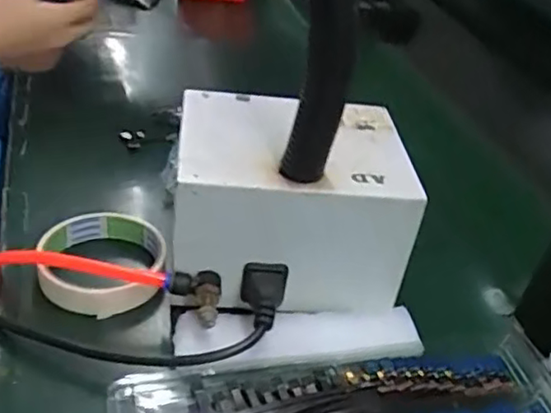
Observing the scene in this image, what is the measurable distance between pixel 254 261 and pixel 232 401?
0.298 feet

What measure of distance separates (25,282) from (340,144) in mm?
234

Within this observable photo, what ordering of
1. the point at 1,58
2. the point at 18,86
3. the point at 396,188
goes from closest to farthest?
the point at 396,188, the point at 1,58, the point at 18,86

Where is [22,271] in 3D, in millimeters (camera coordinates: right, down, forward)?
(-169, 43, 428)

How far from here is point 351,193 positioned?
37.8 centimetres

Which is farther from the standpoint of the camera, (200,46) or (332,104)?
(200,46)

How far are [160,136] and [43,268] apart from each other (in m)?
0.209

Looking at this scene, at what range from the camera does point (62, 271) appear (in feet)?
1.344

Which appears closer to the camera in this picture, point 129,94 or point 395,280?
point 395,280

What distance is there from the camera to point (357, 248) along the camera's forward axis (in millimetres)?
402

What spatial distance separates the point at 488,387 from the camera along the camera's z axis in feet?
1.271

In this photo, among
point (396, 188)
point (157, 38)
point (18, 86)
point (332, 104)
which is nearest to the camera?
point (332, 104)

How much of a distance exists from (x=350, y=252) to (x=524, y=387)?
0.137m

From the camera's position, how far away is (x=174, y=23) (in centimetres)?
81.2

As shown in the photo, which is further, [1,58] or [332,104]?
[1,58]

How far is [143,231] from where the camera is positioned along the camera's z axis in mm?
470

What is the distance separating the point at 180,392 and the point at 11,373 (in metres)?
0.103

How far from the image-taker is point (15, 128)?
591mm

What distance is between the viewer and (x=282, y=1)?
82.6cm

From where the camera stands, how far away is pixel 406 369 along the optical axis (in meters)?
0.391

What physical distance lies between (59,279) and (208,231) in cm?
10.5

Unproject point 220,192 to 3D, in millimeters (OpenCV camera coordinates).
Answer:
(-32, -8, 371)

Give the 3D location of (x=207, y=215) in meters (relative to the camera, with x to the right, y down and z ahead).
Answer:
(-0.040, 0.005, 0.381)
